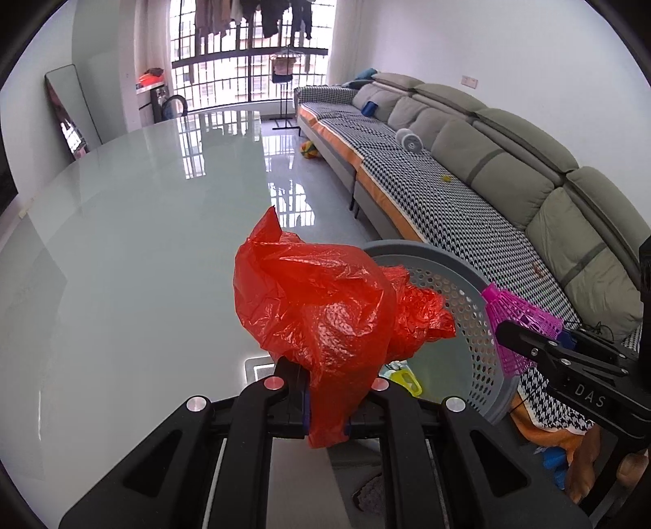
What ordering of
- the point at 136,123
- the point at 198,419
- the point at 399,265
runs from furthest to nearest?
1. the point at 136,123
2. the point at 399,265
3. the point at 198,419

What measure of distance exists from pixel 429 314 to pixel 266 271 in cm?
10.0

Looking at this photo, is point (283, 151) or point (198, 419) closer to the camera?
point (198, 419)

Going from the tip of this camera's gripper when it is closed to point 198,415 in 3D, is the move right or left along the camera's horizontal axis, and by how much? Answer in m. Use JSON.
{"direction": "left", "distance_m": 0.037}

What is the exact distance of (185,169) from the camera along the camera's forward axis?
38.4 cm

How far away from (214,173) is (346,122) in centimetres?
159.6

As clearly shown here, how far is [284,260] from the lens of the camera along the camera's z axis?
0.090 m

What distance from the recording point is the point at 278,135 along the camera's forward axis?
2.553m

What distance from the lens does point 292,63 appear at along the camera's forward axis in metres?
2.200

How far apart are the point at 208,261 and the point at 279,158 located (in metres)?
2.148

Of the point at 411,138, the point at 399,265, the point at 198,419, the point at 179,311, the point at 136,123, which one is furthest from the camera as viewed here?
the point at 136,123

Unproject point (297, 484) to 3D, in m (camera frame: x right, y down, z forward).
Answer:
(-0.019, 0.140, 0.120)

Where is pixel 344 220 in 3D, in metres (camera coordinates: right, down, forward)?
(0.114, -0.321, 1.518)

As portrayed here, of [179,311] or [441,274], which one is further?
[441,274]

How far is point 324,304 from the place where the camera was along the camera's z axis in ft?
0.276

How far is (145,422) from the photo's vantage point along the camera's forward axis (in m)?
0.127

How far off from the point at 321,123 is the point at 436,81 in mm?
1189

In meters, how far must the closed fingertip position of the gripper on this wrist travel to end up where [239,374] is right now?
0.087

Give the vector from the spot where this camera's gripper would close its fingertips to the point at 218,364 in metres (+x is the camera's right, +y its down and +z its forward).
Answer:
(-0.083, 0.037, 0.042)

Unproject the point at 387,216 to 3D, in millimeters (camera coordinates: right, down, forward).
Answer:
(276, -253, 1083)

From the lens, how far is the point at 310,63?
2.722 metres

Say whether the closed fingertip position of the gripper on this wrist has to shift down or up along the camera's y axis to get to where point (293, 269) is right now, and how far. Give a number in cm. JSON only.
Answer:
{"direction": "up", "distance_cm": 3.6}

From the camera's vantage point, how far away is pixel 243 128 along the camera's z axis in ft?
1.813

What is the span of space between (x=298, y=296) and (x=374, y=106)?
232.6cm

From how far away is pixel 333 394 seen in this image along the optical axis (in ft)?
0.234

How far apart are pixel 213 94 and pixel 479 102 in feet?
11.065

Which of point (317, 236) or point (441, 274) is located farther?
point (317, 236)
